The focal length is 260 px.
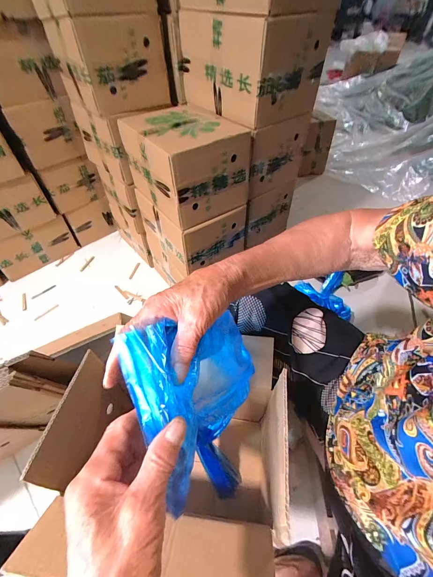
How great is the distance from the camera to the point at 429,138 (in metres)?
1.664

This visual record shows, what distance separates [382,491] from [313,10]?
81.0 centimetres

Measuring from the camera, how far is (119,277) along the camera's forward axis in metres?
1.042

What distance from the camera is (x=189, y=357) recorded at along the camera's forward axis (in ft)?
0.807

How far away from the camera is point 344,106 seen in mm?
2209

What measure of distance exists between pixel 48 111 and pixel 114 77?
34.6 centimetres

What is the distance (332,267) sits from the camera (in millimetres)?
353

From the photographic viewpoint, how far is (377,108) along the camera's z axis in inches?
83.30

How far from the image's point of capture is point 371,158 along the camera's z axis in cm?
166.6

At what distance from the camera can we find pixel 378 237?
301 mm

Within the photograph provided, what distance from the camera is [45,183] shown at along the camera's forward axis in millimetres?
932

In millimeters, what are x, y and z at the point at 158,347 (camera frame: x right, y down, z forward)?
(-51, 52, 227)

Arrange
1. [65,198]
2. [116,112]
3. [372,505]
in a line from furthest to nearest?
1. [65,198]
2. [116,112]
3. [372,505]

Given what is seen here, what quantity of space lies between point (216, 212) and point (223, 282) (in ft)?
1.462

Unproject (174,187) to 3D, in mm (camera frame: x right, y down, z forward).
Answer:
(-91, -220, 565)

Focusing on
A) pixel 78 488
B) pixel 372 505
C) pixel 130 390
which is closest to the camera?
pixel 78 488

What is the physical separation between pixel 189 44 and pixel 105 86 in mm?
223

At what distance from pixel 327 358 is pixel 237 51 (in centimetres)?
74.8

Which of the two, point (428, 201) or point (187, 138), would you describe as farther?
point (187, 138)

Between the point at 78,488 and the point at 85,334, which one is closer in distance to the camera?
the point at 78,488

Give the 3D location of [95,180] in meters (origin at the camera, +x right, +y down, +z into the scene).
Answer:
(-0.490, -0.438, 1.057)

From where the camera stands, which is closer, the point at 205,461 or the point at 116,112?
the point at 205,461

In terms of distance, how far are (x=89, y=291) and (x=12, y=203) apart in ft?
1.256
